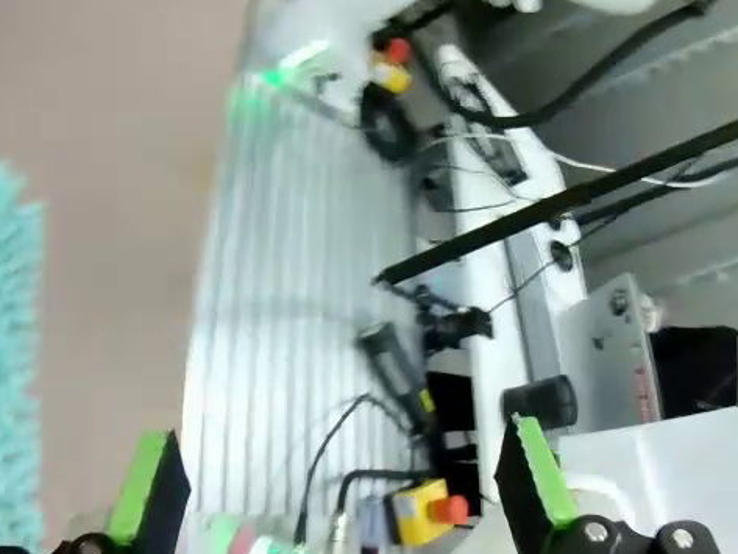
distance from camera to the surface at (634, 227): 2580 millimeters
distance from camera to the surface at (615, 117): 2831 millimeters
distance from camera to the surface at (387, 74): 970 millimeters
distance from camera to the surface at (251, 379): 631 millimeters
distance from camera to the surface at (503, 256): 1015 millimeters
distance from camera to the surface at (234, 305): 645 millimeters
